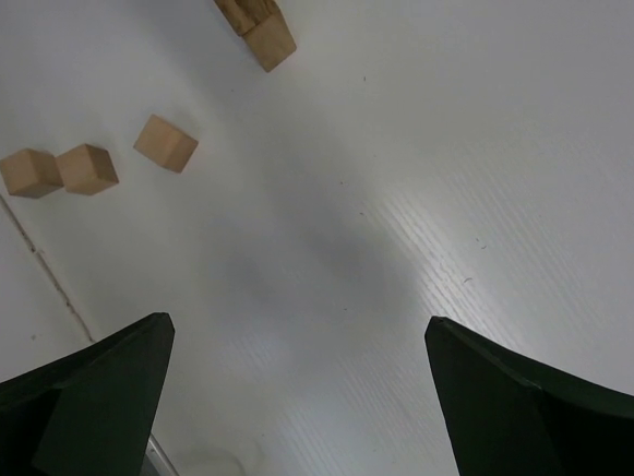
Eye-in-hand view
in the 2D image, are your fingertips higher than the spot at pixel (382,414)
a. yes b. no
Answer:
a. yes
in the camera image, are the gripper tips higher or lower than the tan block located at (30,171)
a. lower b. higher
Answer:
a. lower
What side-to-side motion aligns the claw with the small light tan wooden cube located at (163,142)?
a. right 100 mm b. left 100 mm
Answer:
b. left 100 mm
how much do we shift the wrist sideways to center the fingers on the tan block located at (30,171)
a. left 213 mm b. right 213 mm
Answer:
a. left 213 mm
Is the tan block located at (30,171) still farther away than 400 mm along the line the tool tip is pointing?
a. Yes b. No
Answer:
b. No
